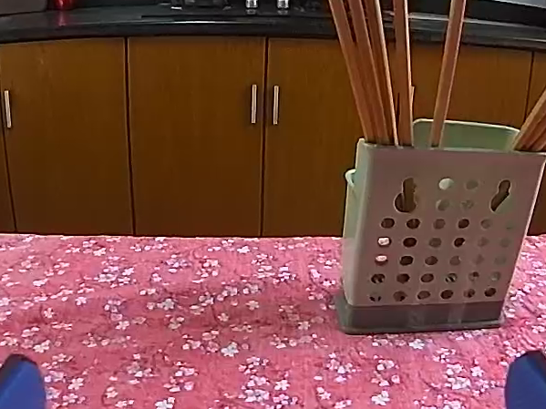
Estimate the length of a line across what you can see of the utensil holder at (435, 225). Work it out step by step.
Real size ~ 15.7 cm
Edge pixels: (432, 330), (451, 121)
Size in the image = sqrt((451 - 432)**2 + (330 - 121)**2) = 210 px
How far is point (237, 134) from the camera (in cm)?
156.2
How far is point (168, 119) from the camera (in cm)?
152.9
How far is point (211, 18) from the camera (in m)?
1.474
